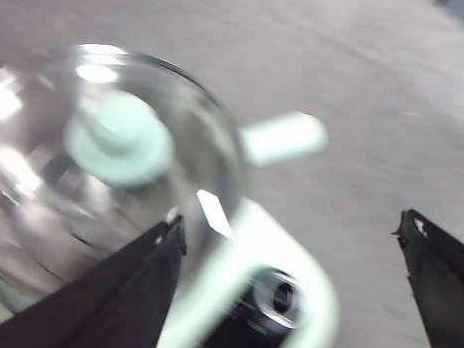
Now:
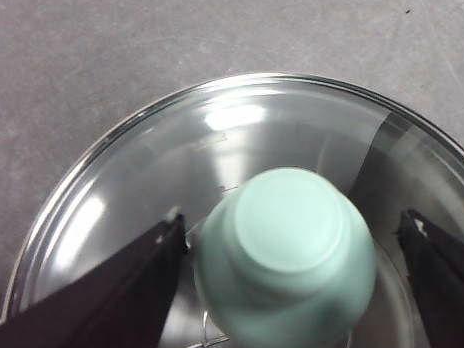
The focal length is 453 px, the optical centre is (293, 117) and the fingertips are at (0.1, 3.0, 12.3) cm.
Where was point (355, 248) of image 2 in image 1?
[156, 137]
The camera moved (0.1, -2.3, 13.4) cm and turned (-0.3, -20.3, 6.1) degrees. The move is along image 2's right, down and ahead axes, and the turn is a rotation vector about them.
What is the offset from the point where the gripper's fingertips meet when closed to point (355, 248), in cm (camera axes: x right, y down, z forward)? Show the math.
Match in image 1: (156, 137)
Lens distortion: small
With the camera's turn undone = (156, 137) rotated by (0.3, 20.3, -6.1) degrees = (323, 139)
Shift in y = 139 - 248 = -109 px
Pixels from centre = 139 - 117 = 22 px
Depth = (focal length · move down - pixels from centre · move ahead) / shift = (453 · (-2.3) - 22 · 13.4) / (-109) = (-1041.9 - 294.8) / (-109) = -1336.7 / (-109) = 12.3 cm
Right of the camera = (x - centre x) · depth / focal length = (355 - 293) · 12.3 / 453 = 1.7 cm
Down from the camera = (y - centre y) · depth / focal length = (248 - 117) · 12.3 / 453 = 3.6 cm
Offset = (right, down, depth) - fingertips = (1.7, 3.6, 12.3) - (0.1, 3.0, 12.3) = (1.6, 0.6, 0.0) cm
Would closing now pinch that exact spot? yes
